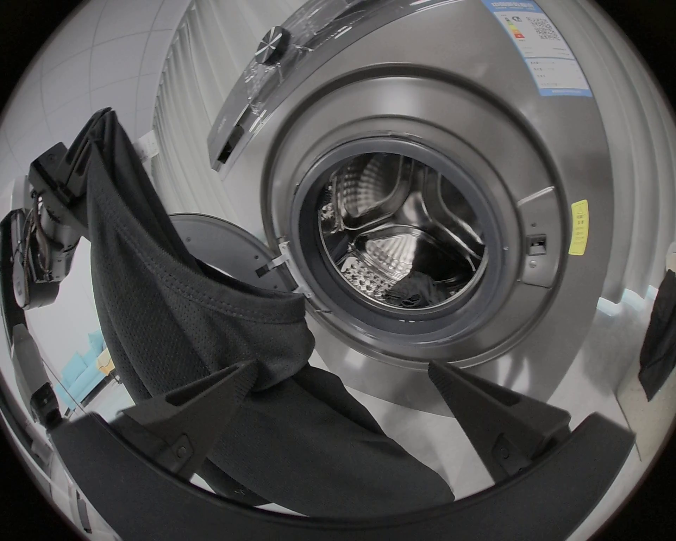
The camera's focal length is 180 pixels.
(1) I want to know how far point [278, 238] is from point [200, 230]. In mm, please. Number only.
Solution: 150
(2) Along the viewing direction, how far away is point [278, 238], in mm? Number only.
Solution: 355
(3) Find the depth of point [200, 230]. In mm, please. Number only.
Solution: 272
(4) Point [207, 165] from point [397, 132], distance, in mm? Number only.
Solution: 1496
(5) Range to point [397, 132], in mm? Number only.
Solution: 152
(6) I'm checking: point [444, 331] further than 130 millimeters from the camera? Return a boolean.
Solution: true
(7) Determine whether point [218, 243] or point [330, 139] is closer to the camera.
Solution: point [330, 139]
